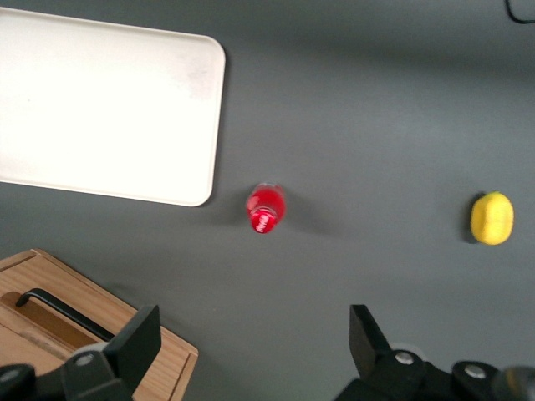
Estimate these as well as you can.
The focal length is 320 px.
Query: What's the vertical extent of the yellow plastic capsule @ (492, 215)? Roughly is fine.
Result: I'd say 0.05 m.
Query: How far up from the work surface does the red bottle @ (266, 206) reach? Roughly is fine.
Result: I'd say 0.19 m.
